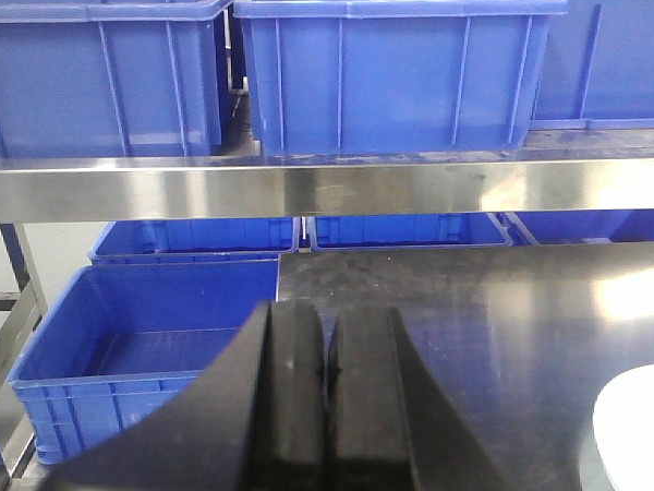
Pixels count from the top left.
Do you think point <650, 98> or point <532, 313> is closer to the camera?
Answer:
Point <532, 313>.
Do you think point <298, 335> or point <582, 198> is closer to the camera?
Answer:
Point <298, 335>.
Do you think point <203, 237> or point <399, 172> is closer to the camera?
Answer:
Point <399, 172>.
